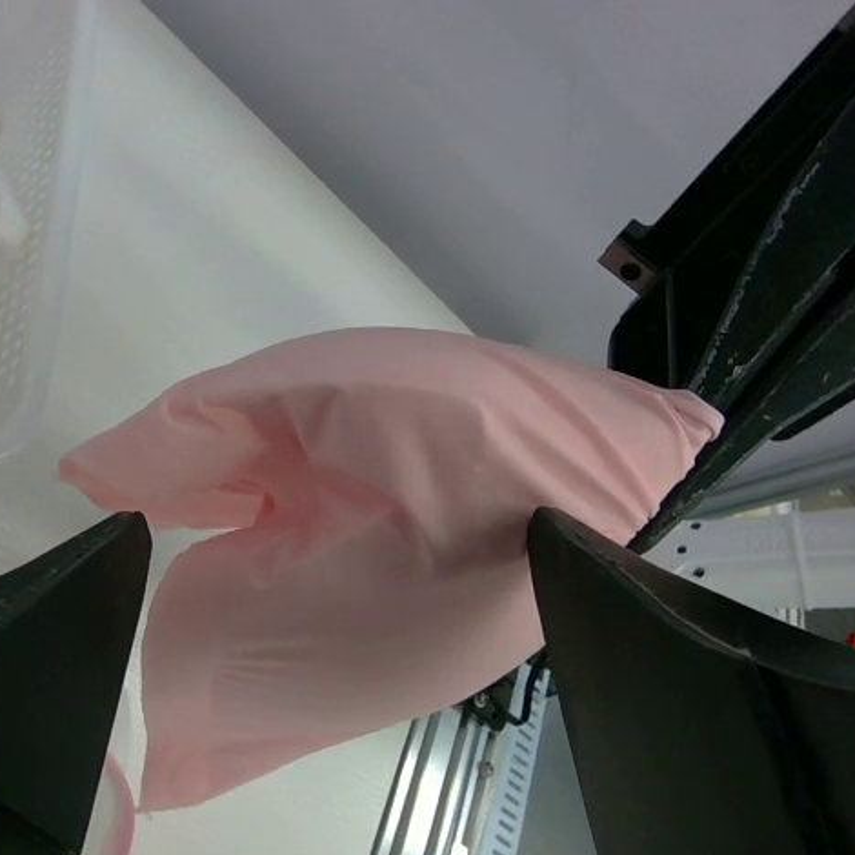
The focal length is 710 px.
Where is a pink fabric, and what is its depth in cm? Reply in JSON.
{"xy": [381, 462], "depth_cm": 15.3}
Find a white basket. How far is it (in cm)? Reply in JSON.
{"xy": [24, 50], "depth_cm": 46.1}
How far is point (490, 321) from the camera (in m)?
0.80
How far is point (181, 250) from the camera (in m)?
0.56
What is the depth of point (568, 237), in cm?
68.9
